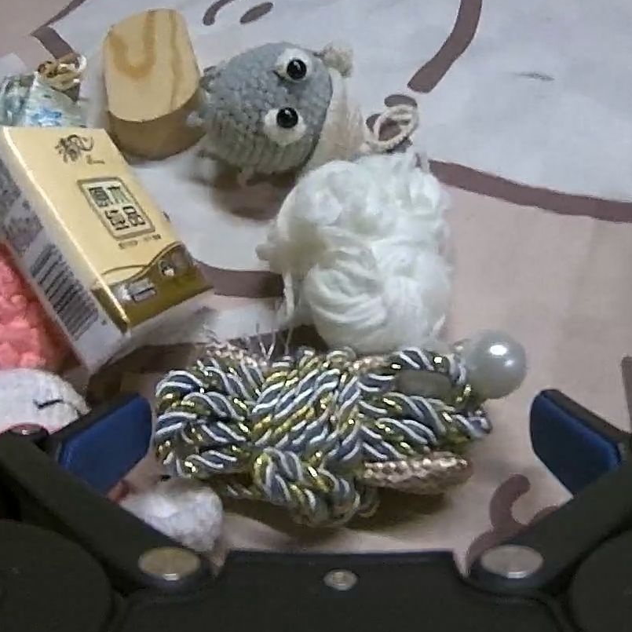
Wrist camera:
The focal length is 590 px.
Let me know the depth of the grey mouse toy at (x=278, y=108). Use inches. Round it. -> 8 inches
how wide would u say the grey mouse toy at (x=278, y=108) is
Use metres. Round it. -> 0.06 metres
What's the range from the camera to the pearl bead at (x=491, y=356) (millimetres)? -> 132 millimetres
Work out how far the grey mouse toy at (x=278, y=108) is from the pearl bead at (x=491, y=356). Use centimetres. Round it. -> 11 centimetres
